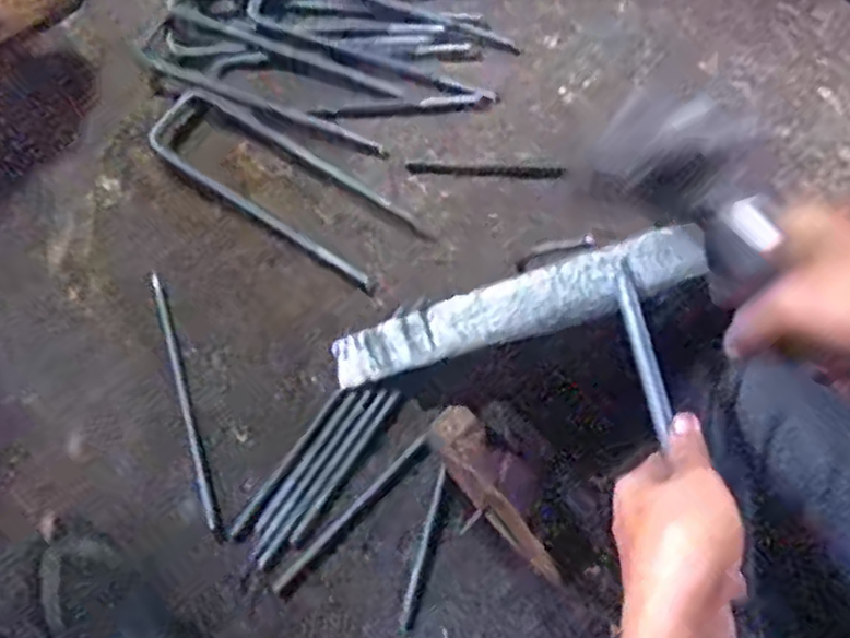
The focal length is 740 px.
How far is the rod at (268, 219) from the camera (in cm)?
92.3
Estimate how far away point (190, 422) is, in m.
0.814
